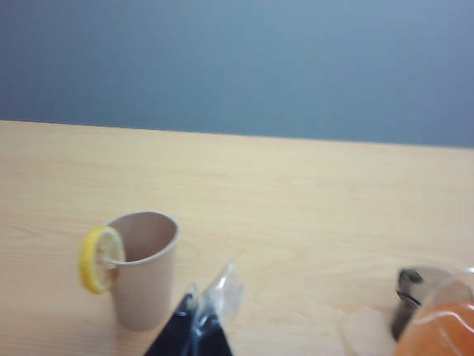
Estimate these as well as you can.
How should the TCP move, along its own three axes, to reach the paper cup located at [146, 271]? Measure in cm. Using the gripper's own axes, the move from the fingertips to the paper cup located at [146, 271] is 6.5 centimeters left, 15.7 centimeters down and 16.6 centimeters forward.
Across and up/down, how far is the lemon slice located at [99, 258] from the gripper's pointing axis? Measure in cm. Move the gripper 9.8 centimeters left and 13.4 centimeters down.
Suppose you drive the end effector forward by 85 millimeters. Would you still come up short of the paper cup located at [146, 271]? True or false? true
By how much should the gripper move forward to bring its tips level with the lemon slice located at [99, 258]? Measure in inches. I'd say 6.2 inches.
